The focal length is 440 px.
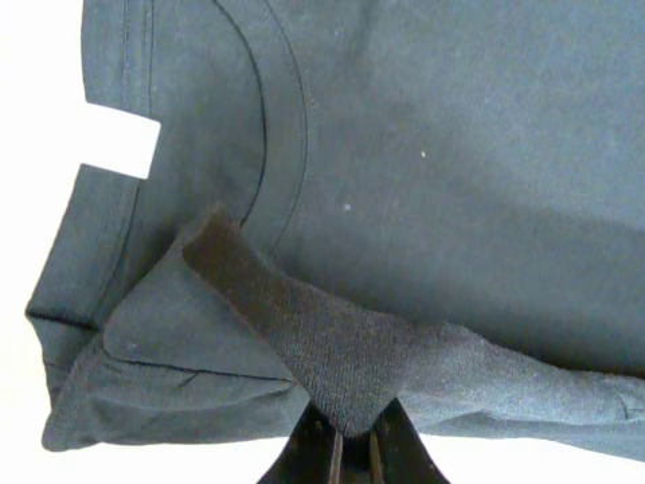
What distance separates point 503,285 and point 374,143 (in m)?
0.110

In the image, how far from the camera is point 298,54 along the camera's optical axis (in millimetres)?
214

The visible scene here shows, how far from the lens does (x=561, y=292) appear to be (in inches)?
9.78

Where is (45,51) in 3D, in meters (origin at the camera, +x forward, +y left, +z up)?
(0.203, 0.123, 0.084)

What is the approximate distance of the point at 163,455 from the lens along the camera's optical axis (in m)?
0.236

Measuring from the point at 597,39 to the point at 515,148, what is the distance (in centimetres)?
7.6

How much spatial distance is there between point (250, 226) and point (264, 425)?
0.107 meters

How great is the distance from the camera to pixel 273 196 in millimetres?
222

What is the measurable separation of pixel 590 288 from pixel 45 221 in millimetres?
296

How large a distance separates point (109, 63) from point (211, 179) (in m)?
0.067

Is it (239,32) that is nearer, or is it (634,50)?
(239,32)

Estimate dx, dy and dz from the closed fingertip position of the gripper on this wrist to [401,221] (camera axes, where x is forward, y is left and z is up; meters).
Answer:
(0.136, -0.035, 0.045)

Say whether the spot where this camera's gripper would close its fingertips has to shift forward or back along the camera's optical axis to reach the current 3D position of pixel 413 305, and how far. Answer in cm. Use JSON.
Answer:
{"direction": "forward", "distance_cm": 14.4}

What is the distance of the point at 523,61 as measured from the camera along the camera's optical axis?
226 millimetres

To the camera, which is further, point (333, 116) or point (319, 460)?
point (333, 116)

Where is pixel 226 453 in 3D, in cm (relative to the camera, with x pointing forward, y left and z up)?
(23.9, 5.2, -11.5)

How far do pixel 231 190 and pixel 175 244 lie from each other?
0.123ft

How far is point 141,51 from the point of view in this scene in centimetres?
20.7

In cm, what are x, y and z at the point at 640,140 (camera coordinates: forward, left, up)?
(23.9, -18.6, 6.0)

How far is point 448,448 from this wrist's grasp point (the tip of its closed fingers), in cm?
19.7

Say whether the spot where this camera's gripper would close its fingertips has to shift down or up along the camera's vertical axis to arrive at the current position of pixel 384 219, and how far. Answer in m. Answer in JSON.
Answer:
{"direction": "up", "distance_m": 0.046}

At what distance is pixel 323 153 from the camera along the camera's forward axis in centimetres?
22.2

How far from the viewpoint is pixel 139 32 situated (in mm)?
205

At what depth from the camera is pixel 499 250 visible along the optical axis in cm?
24.0

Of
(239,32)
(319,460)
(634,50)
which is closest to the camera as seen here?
(319,460)

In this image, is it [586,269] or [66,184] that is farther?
[586,269]

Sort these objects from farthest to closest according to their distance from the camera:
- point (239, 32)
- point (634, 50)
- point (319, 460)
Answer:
point (634, 50), point (239, 32), point (319, 460)
